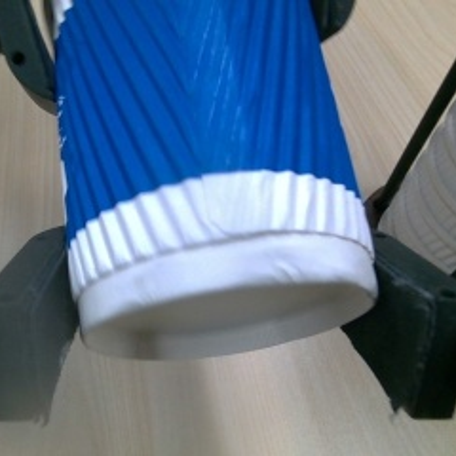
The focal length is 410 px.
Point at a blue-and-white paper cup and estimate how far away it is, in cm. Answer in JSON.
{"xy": [219, 244], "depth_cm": 6.0}
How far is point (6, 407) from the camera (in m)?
0.068
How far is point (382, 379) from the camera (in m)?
0.080
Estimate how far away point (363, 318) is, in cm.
8.6
